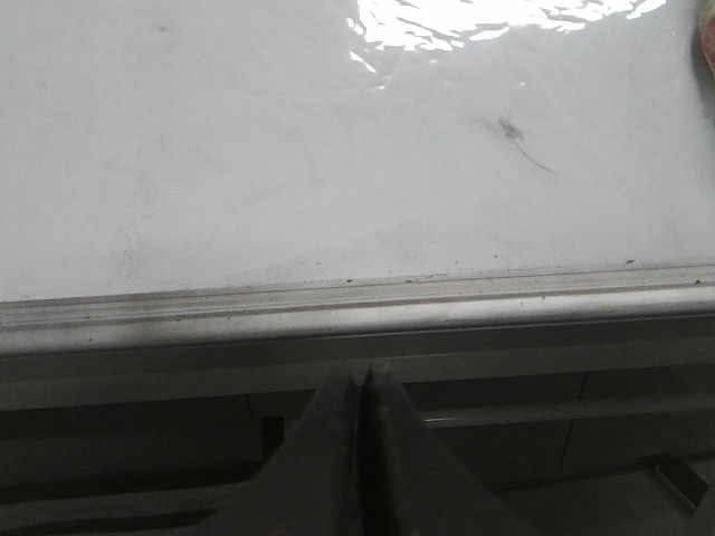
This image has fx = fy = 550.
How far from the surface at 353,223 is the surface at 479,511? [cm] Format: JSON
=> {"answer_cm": 15}
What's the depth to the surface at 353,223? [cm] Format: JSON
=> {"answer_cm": 21}
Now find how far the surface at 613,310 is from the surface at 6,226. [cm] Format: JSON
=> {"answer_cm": 23}
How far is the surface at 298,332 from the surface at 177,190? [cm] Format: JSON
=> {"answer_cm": 7}
